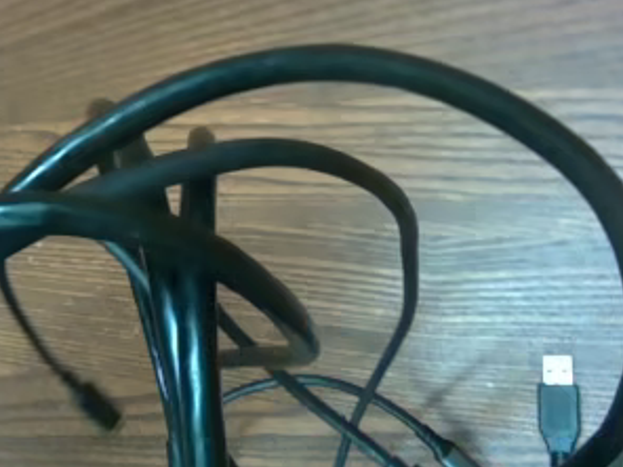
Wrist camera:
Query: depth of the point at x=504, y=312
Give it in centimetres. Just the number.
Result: 32.4
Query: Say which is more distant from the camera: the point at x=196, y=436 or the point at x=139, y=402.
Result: point at x=139, y=402
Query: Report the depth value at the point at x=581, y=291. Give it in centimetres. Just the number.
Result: 31.5
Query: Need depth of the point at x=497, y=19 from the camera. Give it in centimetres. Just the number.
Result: 36.0
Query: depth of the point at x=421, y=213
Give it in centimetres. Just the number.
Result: 34.8
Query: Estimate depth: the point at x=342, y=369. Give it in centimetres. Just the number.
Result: 34.3
